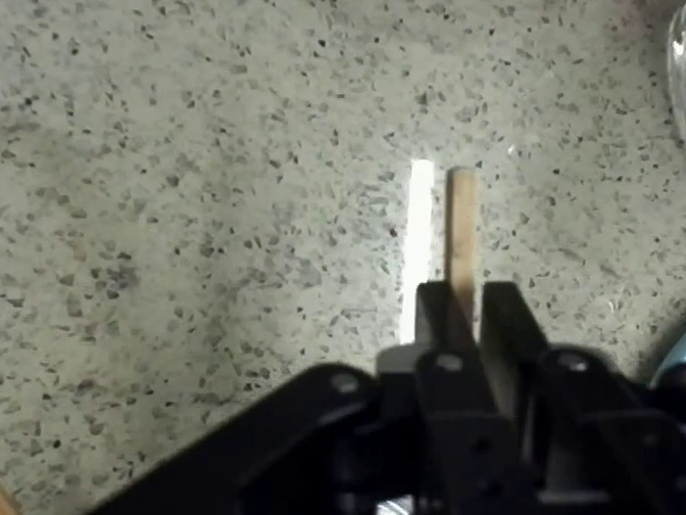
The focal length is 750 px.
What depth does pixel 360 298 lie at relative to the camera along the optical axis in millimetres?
247

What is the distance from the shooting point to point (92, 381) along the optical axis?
0.715 ft

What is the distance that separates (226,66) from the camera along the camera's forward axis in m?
0.246

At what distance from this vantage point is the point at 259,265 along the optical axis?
239 millimetres

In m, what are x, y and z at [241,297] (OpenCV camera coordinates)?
(-0.032, 0.013, 0.235)

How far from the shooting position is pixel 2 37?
22.6 cm

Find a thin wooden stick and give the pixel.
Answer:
(461,215)

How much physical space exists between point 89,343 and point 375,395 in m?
0.127

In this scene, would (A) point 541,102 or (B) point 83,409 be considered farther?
(A) point 541,102

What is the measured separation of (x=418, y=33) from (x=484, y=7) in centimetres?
3.1

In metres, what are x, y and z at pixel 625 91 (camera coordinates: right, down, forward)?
(0.111, -0.065, 0.295)

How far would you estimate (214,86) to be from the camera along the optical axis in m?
0.244

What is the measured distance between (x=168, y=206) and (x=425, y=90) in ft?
0.329

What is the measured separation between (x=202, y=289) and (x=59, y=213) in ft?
0.157

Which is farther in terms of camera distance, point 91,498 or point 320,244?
point 320,244

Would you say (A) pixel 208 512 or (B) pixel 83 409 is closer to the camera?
(A) pixel 208 512

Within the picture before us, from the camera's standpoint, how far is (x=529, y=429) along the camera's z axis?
0.449 ft

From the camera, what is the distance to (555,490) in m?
0.128
